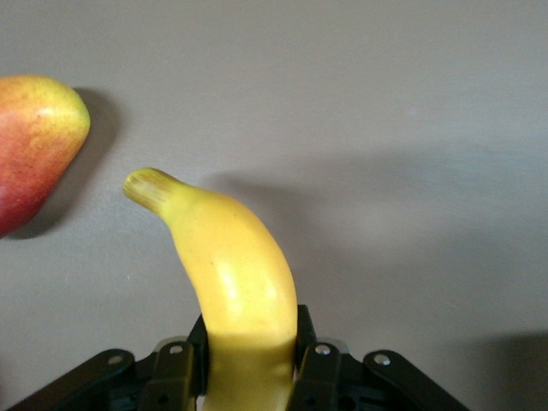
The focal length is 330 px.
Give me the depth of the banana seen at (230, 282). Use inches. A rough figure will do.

5 inches

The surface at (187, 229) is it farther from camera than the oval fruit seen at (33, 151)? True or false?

false

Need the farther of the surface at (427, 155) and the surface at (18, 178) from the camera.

the surface at (427, 155)

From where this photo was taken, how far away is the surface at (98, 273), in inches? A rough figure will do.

9 inches

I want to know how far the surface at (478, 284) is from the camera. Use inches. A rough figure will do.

8 inches

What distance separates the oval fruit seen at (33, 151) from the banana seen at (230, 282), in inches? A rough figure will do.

5 inches

